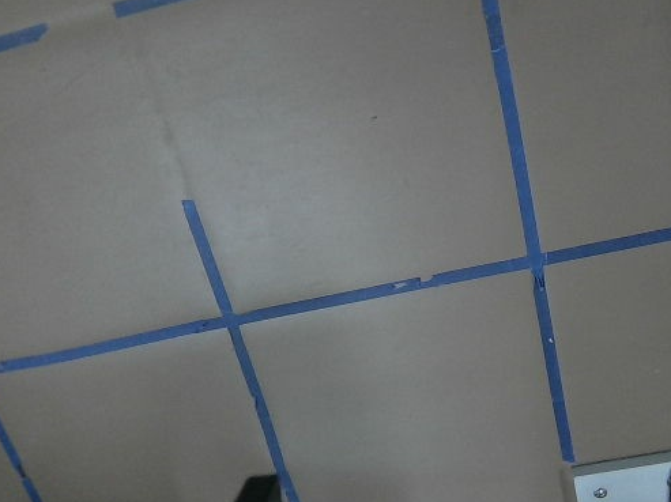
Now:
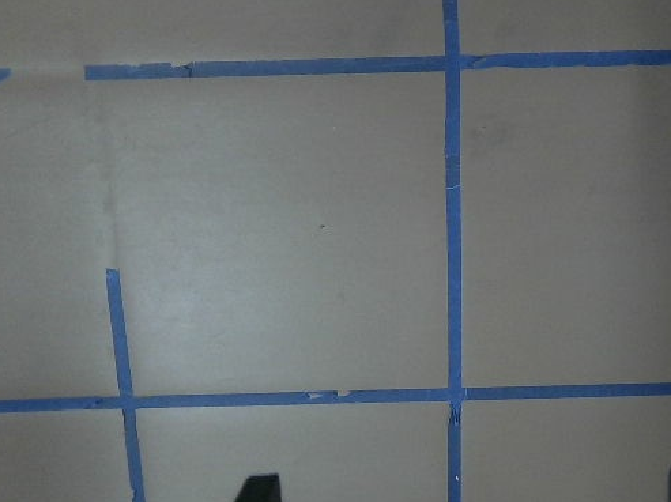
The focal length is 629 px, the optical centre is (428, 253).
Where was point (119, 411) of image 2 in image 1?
[225, 330]
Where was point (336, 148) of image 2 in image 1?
[372, 34]
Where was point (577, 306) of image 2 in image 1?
[648, 149]
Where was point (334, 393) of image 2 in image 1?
[417, 280]
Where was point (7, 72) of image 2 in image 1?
[44, 27]
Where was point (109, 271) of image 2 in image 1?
[185, 202]
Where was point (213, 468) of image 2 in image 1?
[320, 367]
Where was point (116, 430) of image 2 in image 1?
[226, 347]
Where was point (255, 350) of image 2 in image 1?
[335, 251]
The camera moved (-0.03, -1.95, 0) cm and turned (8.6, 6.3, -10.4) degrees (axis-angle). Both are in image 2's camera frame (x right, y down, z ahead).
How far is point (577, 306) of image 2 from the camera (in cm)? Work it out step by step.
Same point in image 1: (648, 149)
Lens distortion: small
With the camera's turn undone = (648, 149) rotated by (-8.6, -6.3, 10.4) degrees = (578, 279)
Disparity in y = 279 - 306 = -27 px
Pixels from centre = 279 - 253 = 26 px
Depth = (focal length * move down - pixels from centre * move ahead) / disparity = (629 * (-1.95) - 26 * 0) / (-27) = (-1226.55 - 0) / (-27) = -1226.55 / (-27) = 45.4 cm
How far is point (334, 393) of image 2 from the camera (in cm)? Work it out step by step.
Same point in image 1: (417, 280)
Lens distortion: small
With the camera's turn undone = (417, 280) rotated by (-8.6, -6.3, 10.4) degrees = (333, 367)
Disparity in y = 367 - 393 = -26 px
Pixels from centre = 367 - 253 = 114 px
Depth = (focal length * move down - pixels from centre * move ahead) / disparity = (629 * (-1.95) - 114 * 0) / (-26) = (-1226.55 - 0) / (-26) = -1226.55 / (-26) = 47.2 cm
